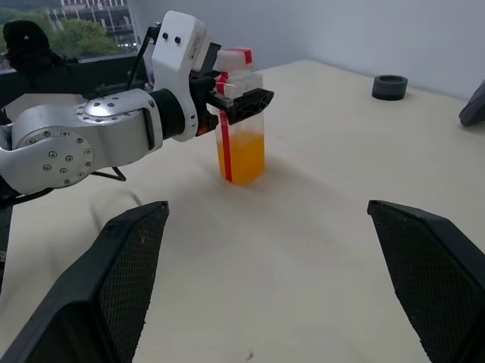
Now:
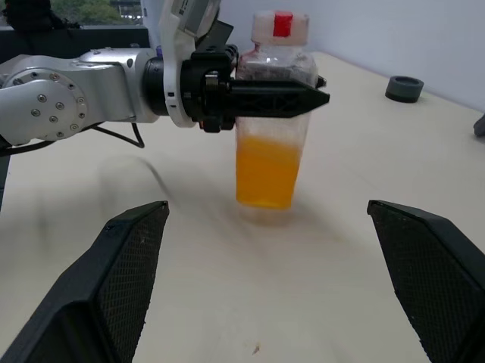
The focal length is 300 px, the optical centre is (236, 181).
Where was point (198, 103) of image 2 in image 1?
moved
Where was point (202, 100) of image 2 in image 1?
moved
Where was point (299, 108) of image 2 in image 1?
moved
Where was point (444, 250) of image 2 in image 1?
on the gripper
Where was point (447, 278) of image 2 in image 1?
on the gripper
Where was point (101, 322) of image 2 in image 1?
on the gripper
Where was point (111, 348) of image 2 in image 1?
on the gripper
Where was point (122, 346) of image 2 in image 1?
on the gripper
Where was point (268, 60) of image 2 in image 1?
moved
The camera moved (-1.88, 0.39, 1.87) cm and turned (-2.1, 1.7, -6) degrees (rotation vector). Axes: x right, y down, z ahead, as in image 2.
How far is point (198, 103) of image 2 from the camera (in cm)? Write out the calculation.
Same point in image 1: it moved, so can't triangulate
Estimated depth ≈ 22.8 cm
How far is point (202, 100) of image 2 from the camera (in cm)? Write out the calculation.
Same point in image 1: it moved, so can't triangulate
Estimated depth ≈ 22.6 cm
